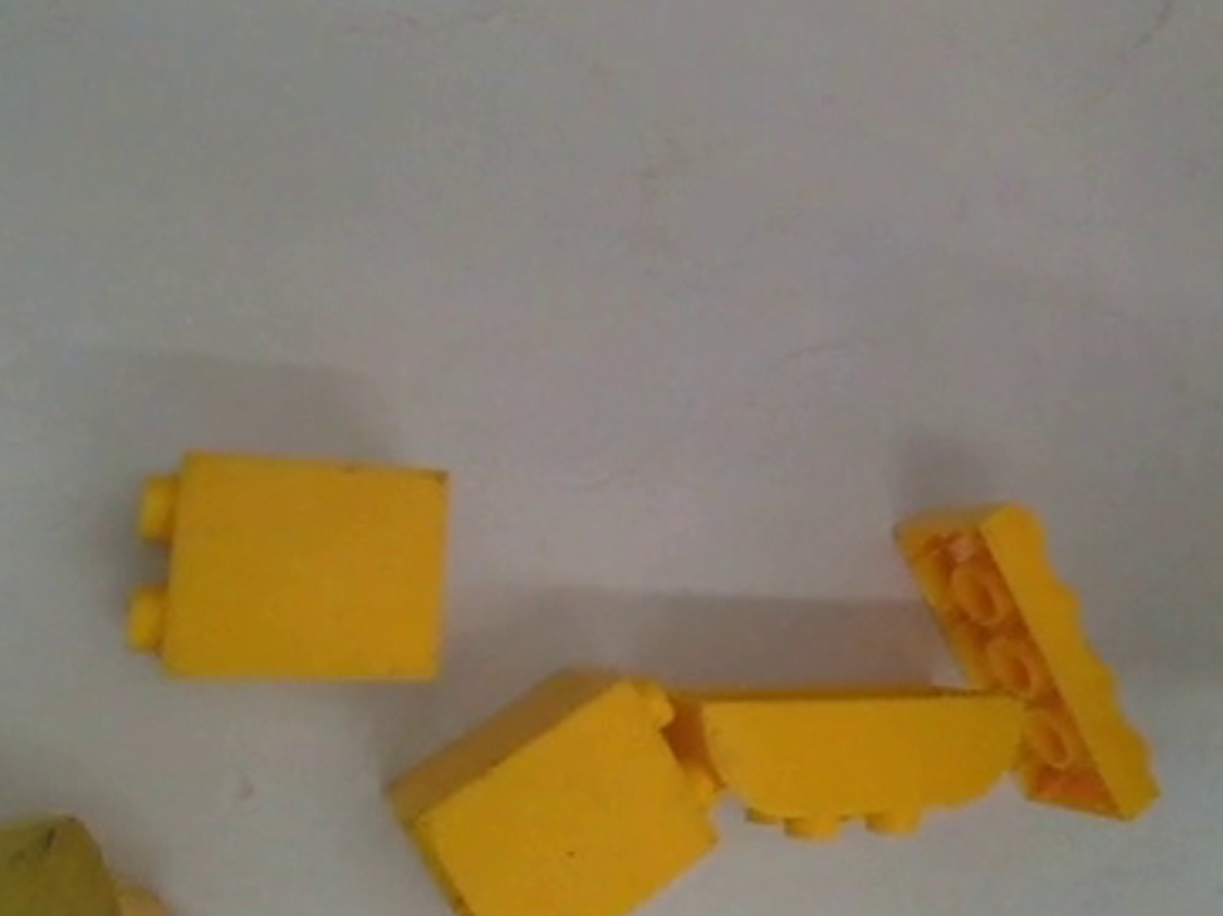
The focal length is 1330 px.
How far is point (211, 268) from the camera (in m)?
0.221
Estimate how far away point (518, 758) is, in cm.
20.0
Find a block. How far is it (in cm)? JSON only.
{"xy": [312, 562], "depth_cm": 19.2}
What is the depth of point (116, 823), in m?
0.204
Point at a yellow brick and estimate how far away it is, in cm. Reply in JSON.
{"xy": [1008, 620], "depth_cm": 25.6}
